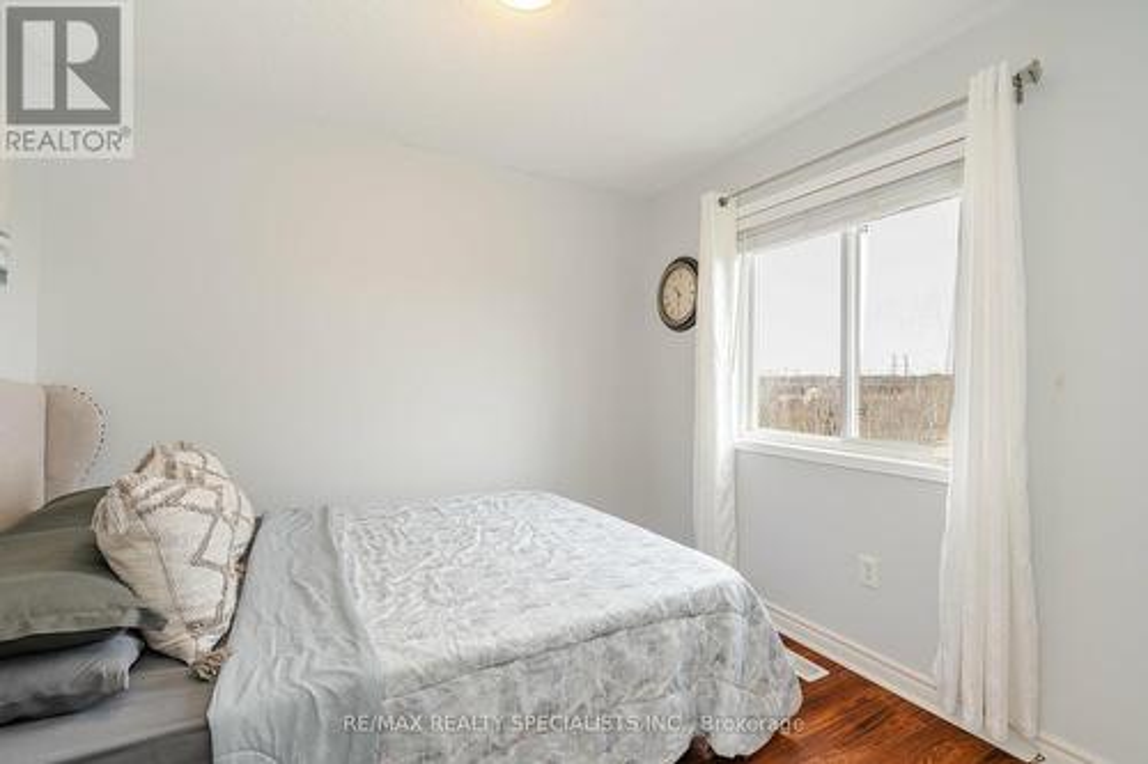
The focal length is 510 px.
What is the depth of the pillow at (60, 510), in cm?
155.5
